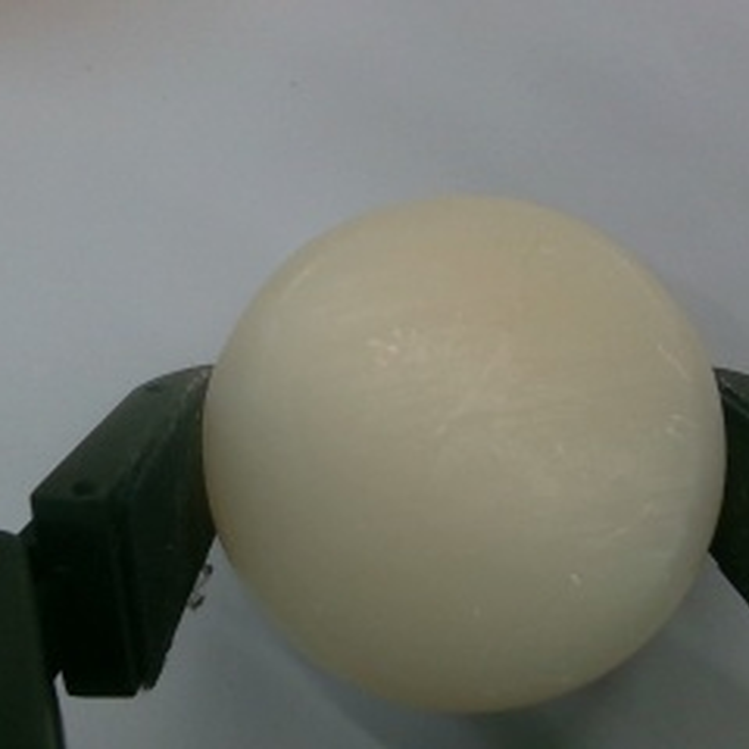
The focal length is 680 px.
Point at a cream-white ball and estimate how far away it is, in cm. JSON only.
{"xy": [466, 444], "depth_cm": 7.5}
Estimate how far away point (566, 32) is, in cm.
13.4
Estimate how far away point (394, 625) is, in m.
0.075
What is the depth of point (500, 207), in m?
0.086
